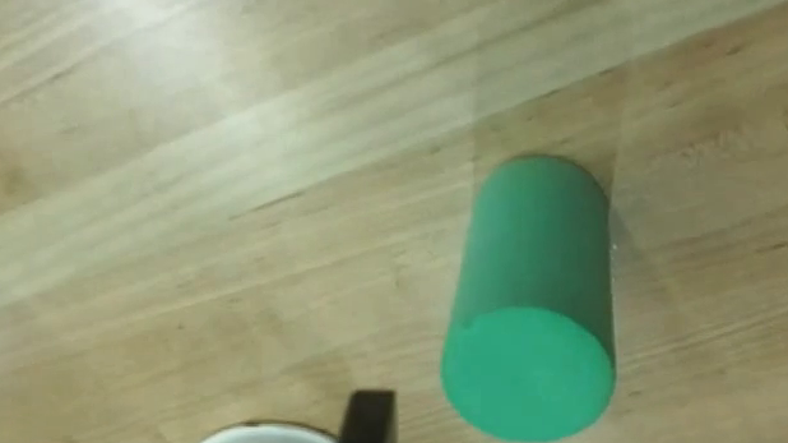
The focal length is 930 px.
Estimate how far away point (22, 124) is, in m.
0.271
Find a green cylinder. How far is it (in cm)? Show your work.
Pixel: (532, 313)
Opposite edges: (452, 298), (613, 298)
Span in the image = 613 - 452 = 161 px
Physical span ≈ 3.6 cm
Distance from the camera = focal length × physical span / span in the image = 930 × 3.6 / 161 = 20.8 cm
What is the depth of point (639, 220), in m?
0.269
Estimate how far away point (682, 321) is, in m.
0.286
